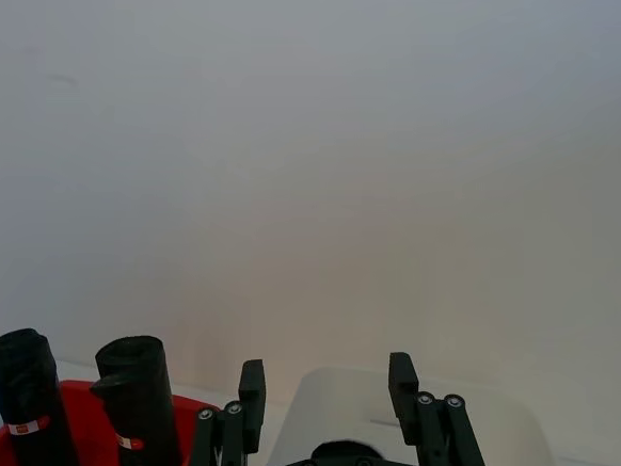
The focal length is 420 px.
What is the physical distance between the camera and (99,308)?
50.3cm

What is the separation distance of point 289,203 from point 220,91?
119 millimetres

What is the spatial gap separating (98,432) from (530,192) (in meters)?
0.47

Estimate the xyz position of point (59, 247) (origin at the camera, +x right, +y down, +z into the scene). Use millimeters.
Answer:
(-291, 17, 488)

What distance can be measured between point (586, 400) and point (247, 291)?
0.35 m

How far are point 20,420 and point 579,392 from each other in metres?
0.48

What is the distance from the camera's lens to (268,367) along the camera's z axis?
472mm

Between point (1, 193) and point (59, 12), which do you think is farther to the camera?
point (1, 193)

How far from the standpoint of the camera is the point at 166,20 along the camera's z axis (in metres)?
0.38

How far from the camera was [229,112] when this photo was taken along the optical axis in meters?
0.39

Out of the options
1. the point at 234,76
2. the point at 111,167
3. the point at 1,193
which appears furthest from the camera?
the point at 1,193

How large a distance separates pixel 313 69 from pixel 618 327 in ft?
1.14

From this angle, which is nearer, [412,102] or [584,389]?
[412,102]

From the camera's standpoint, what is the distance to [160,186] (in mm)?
430

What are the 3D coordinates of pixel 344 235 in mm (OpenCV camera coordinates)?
(32, 2, 398)

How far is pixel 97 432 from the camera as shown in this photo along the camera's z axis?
42.1cm

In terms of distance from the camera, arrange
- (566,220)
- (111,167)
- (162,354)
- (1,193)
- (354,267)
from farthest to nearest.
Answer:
(1,193) > (111,167) > (354,267) > (566,220) > (162,354)

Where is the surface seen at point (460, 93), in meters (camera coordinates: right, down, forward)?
(0.120, -0.112, 0.334)

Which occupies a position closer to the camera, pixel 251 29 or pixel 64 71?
pixel 251 29

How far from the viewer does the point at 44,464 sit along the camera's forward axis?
1.136 ft

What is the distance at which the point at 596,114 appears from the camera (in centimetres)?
31.4

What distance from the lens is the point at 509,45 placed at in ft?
1.03

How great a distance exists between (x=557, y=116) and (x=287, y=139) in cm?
22.1
